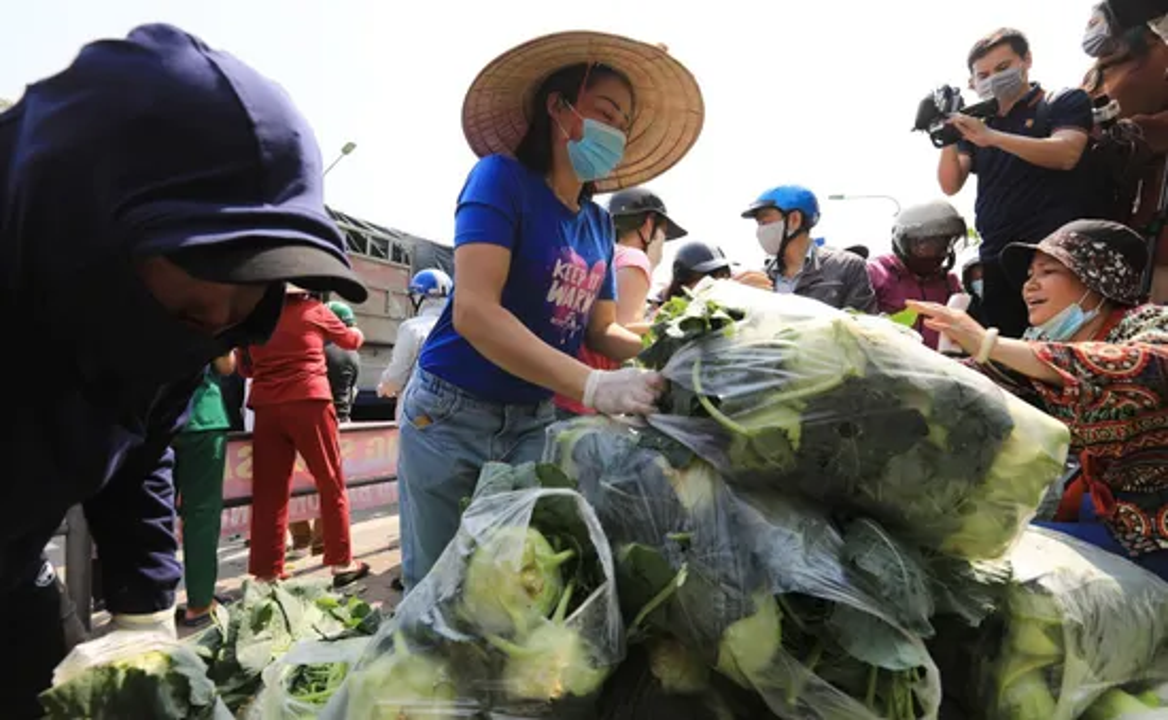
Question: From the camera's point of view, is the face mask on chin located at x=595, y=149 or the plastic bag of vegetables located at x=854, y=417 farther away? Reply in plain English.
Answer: The face mask on chin, by depth.

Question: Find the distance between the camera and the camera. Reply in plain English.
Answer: Maybe 3.14 metres.

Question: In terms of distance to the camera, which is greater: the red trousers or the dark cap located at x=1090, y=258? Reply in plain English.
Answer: My answer is the red trousers.

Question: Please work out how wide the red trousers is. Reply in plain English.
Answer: The red trousers: about 0.39 metres.

